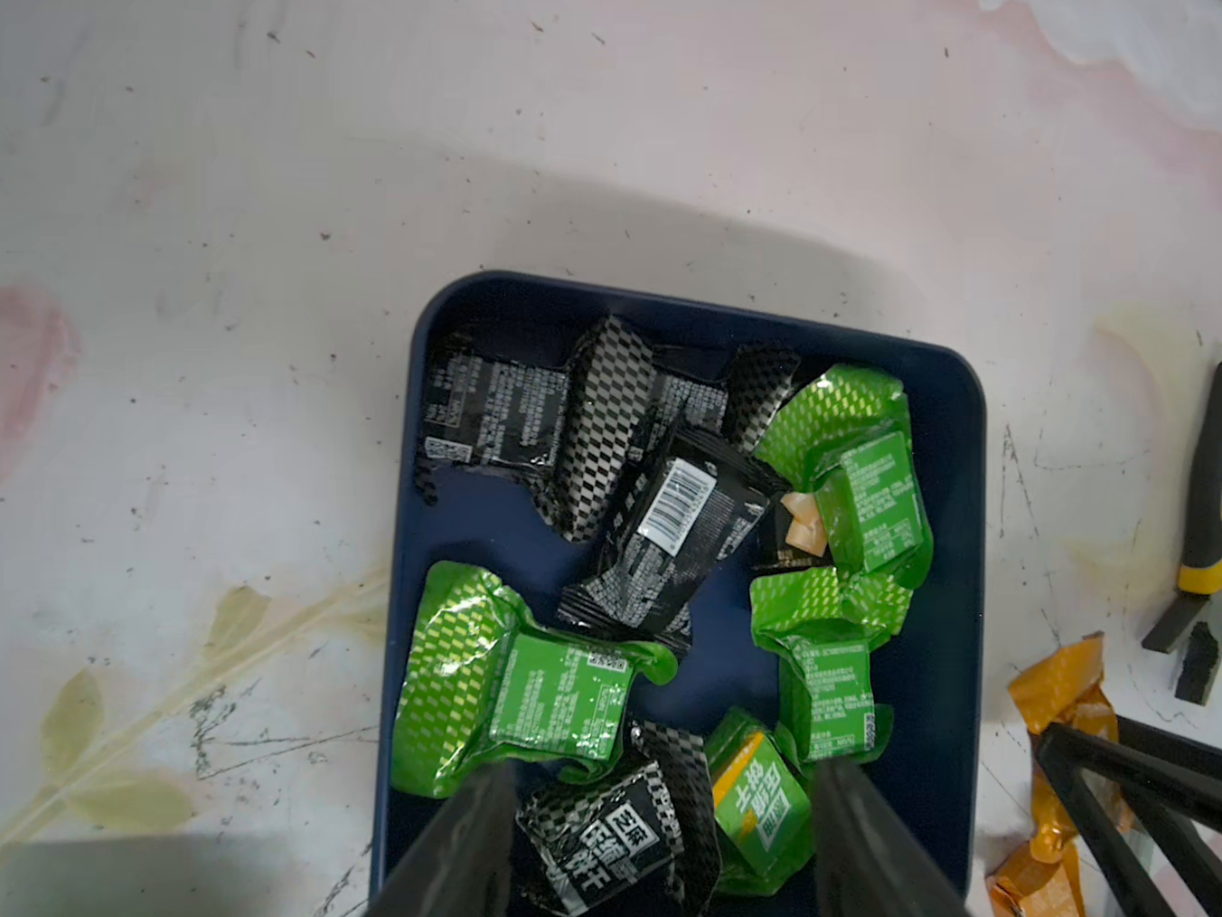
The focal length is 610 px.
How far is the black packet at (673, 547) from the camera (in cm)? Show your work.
True size ≈ 3.6 cm
Opposite edges: (616, 512), (710, 570)
Size in pixels = √((710 - 616)² + (570 - 512)²) = 110 px
Distance = focal length · true size / size in pixels = 610 · 3.6 / 110 = 20.0 cm
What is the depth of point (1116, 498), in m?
0.32
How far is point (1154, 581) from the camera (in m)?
0.33
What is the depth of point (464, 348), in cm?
18.6
